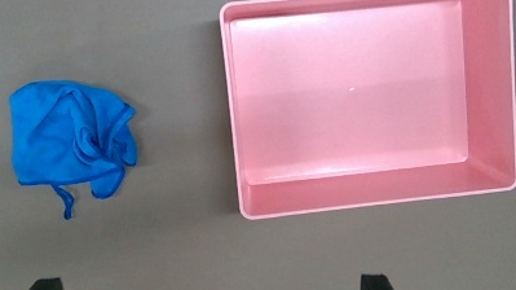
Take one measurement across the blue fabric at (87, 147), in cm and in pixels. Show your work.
True size ~ 15.0 cm
Endpoints: (13, 151), (134, 146)
Apparent size = sqrt((134 - 13)**2 + (151 - 146)**2) = 121 px
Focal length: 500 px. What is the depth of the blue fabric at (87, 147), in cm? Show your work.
Depth = focal length * true size / apparent size = 500 * 15.0 / 121 = 62.0 cm
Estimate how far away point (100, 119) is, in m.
0.621
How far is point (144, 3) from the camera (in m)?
0.629
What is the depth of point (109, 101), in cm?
62.3
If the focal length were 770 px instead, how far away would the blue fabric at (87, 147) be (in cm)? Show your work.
Depth = focal length * true size / apparent size = 770 * 15.0 / 121 = 95.5 cm
